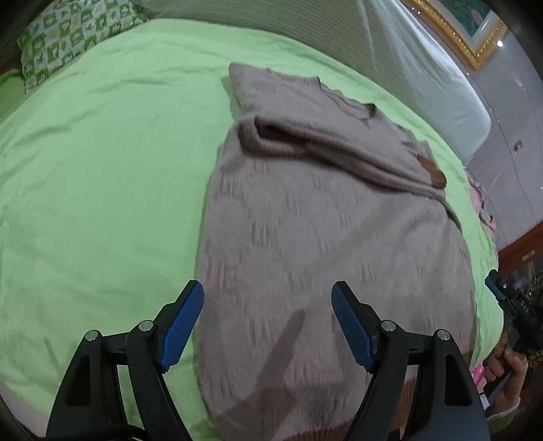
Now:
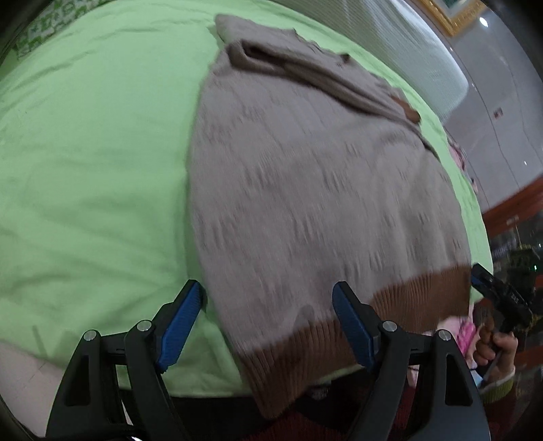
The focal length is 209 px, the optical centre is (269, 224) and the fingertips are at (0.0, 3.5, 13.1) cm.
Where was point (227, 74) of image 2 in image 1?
[237, 168]
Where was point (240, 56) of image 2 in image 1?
[253, 141]
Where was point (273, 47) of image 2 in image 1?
[292, 124]
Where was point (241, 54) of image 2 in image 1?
[253, 138]
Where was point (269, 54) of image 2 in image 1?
[288, 132]
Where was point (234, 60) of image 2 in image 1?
[246, 144]
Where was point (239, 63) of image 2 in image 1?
[251, 148]
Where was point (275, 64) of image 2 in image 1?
[294, 144]
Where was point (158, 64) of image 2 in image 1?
[161, 148]
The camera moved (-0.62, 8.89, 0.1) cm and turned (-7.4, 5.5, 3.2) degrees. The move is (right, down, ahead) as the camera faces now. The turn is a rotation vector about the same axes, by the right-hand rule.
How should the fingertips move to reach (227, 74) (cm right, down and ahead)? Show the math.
Same point in image 1: (237, 168)
Lens distortion: too large to triangulate
Estimated depth: about 18.5 cm
Right of the camera: about -4.7 cm
Down from the camera: about -16.8 cm
Offset = (right, down, depth) - fingertips = (-4.7, -16.8, 18.5) - (0.0, 3.5, 13.1) = (-4.7, -20.3, 5.4) cm
Between the fingers? no
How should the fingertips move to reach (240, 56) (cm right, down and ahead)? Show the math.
Same point in image 1: (253, 141)
Lens distortion: too large to triangulate
Estimated depth: about 18.5 cm
Right of the camera: about -3.4 cm
Down from the camera: about -19.9 cm
Offset = (right, down, depth) - fingertips = (-3.4, -19.9, 18.5) - (0.0, 3.5, 13.1) = (-3.4, -23.4, 5.4) cm
Between the fingers? no
